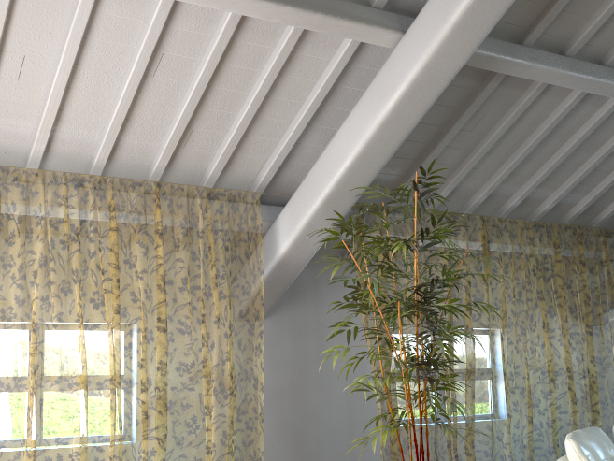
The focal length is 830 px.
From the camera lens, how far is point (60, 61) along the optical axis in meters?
4.97

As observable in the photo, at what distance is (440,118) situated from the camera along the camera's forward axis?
642cm

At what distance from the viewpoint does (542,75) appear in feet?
19.3

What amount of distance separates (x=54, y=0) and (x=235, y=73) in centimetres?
125

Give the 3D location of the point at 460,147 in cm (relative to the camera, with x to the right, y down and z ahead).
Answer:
(125, -68, 680)

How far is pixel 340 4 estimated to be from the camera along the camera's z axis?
16.6 feet

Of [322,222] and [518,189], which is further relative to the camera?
[518,189]

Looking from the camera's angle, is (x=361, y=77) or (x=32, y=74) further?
(x=361, y=77)

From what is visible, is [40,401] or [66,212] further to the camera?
[66,212]

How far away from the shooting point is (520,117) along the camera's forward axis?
6.66m

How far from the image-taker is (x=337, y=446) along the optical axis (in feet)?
24.1

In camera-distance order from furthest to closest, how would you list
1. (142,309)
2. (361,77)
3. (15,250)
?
(15,250) > (142,309) > (361,77)

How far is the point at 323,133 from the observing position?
6.21 meters

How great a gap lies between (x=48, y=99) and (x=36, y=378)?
6.16m

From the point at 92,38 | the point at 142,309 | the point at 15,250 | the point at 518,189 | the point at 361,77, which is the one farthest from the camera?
the point at 15,250

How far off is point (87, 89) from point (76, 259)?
739cm

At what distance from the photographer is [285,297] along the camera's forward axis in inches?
289

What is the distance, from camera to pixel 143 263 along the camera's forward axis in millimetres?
12002

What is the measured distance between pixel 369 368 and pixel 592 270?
21.6ft

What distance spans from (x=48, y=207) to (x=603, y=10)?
26.8 ft

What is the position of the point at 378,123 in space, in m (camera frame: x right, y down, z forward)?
(0.46, -0.69, 5.37)

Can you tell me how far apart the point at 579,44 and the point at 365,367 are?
3397 millimetres

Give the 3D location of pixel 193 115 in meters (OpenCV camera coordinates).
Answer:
(-0.77, -0.78, 5.71)
